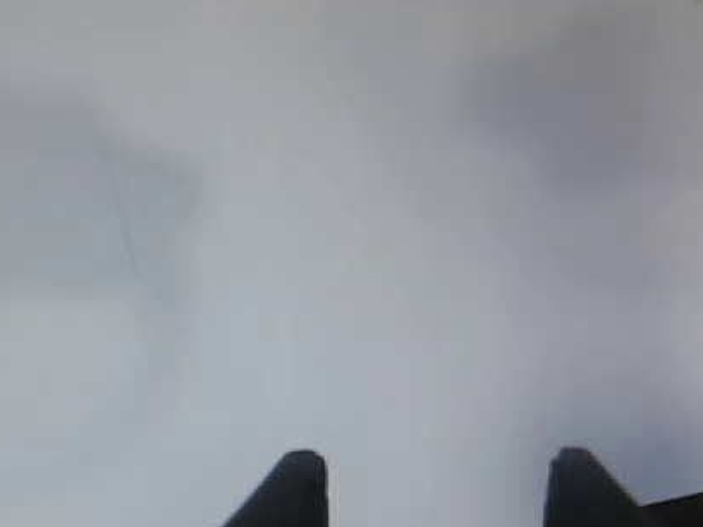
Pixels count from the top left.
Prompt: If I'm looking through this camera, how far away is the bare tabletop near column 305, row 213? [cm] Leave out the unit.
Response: 27

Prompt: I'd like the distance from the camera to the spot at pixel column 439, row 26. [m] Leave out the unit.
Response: 0.28

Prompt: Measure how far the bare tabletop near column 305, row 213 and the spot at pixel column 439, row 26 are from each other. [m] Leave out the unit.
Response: 0.08

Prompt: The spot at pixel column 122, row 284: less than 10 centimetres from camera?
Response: No

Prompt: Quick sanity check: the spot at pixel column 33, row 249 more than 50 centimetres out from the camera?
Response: No

